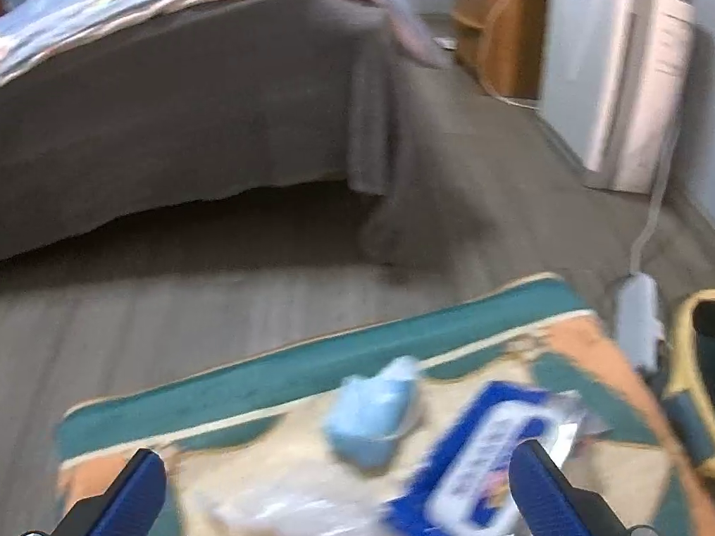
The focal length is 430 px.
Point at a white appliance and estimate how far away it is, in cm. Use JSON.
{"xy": [621, 77], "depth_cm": 71.1}
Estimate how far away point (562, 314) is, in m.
0.378
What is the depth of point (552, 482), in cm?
8.5
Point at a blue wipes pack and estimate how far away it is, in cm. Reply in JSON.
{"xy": [480, 464], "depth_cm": 25.4}
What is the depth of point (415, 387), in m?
0.347
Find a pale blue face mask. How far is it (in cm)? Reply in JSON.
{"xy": [375, 408], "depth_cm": 30.8}
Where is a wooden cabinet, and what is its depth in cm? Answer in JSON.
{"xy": [501, 34], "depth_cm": 119.3}
